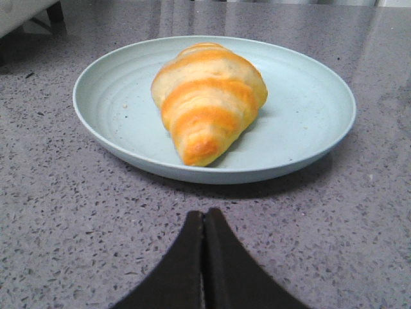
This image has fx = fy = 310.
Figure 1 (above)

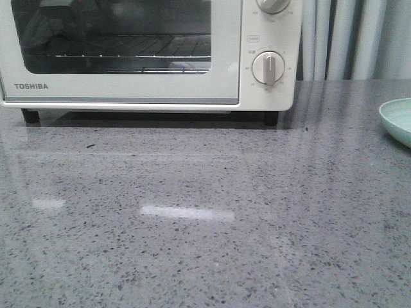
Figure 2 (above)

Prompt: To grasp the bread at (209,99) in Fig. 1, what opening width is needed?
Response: About 0.074 meters.

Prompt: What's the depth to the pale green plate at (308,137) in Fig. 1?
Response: About 0.222 meters.

